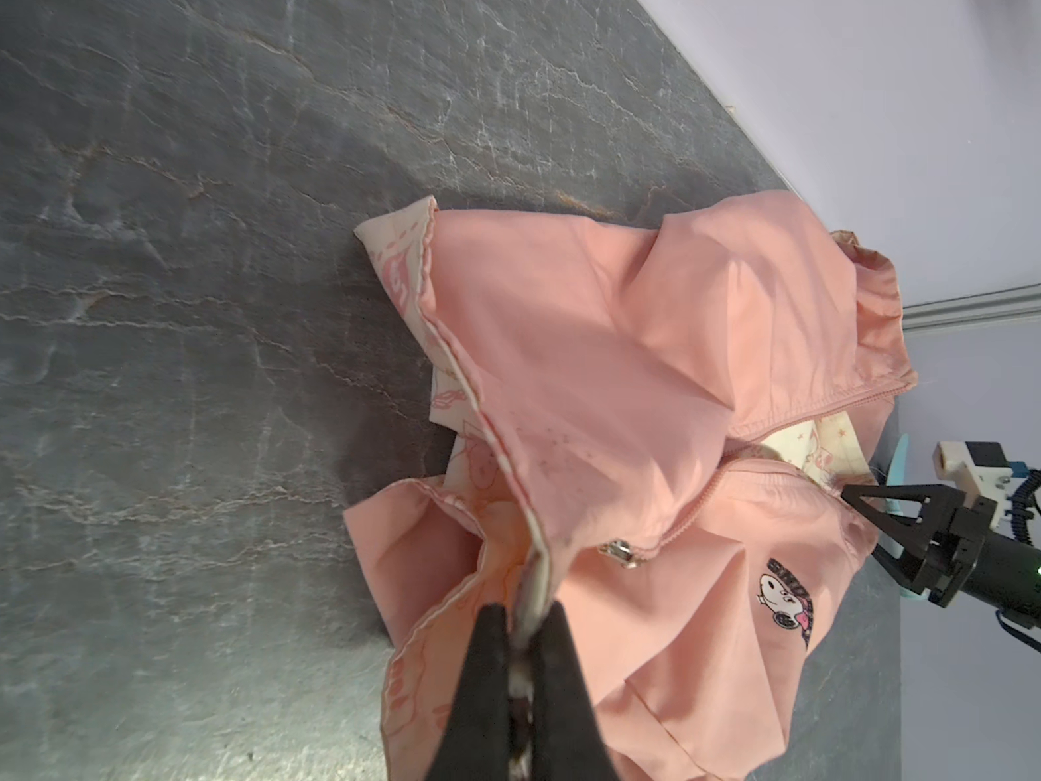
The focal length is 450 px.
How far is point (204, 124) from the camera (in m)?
0.175
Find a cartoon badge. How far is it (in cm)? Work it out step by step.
Location: (783, 594)
Edges: (761, 575), (811, 625)
Apparent size = sqrt((811 - 761)^2 + (625 - 575)^2) = 71 px
True size ≈ 4.5 cm
Distance = focal length * true size / apparent size = 450 * 4.5 / 71 = 28.5 cm
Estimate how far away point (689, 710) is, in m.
0.224
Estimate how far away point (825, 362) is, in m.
0.331
